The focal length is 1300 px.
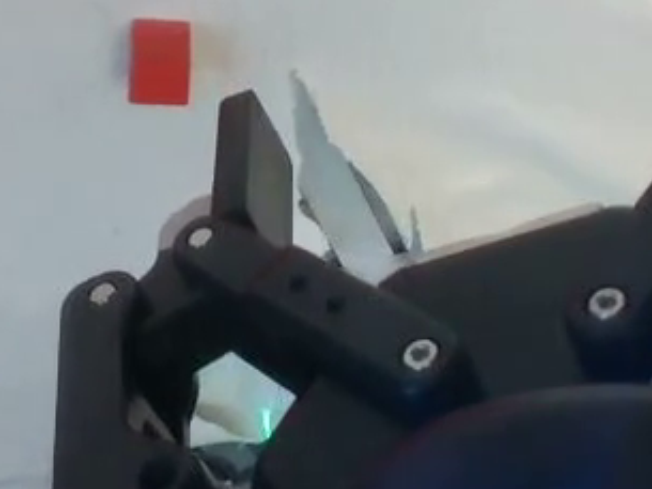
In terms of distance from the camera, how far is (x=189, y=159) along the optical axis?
0.698m

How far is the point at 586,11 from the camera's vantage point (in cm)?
63.7

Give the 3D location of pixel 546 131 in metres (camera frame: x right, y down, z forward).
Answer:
(0.118, -0.061, 0.700)

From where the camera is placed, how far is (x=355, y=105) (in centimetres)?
67.3

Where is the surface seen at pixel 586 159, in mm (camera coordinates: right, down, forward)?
(144, -47, 720)

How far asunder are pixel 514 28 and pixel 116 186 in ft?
0.760

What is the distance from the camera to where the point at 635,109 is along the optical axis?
692 millimetres

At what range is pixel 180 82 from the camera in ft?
2.017

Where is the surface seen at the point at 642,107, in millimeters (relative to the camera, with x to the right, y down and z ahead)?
(168, -73, 692)

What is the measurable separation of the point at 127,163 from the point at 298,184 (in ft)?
0.310

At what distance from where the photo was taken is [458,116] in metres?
0.687

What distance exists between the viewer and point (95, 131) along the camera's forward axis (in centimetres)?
67.6

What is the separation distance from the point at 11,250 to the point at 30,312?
6.1cm

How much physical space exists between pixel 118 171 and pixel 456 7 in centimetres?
20.5

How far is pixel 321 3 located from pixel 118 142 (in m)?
0.139

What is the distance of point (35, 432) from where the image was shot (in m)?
0.897

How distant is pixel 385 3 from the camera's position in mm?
623
